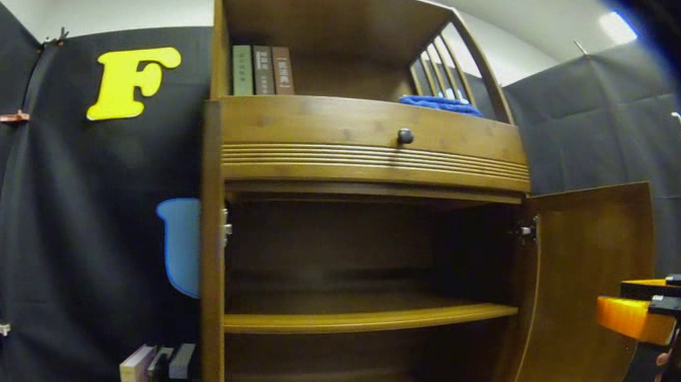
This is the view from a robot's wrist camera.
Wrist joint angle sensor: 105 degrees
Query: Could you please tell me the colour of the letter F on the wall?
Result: The letter F is yellow.
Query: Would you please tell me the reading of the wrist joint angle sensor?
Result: The wrist joint angle sensor reads 105 degrees.
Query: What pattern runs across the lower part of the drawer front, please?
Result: Horizontal parallel grooves
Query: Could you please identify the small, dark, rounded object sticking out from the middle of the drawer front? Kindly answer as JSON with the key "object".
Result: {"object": "drawer knob"}
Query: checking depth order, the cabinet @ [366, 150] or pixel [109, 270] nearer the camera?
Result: the cabinet @ [366, 150]
